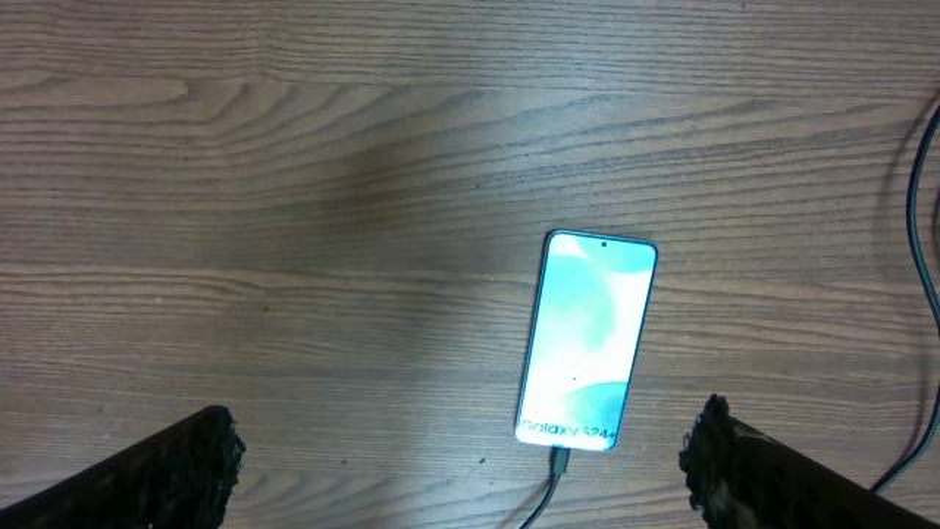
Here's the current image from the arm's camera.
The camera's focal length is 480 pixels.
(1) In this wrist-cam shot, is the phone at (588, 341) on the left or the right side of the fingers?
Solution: right
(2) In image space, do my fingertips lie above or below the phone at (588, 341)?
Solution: below
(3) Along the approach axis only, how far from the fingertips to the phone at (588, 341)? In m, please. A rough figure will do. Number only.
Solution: 0.20
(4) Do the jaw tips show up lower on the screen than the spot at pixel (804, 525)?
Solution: no
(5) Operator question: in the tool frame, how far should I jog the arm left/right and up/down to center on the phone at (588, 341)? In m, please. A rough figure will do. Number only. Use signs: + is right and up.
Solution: 0.08, -0.12
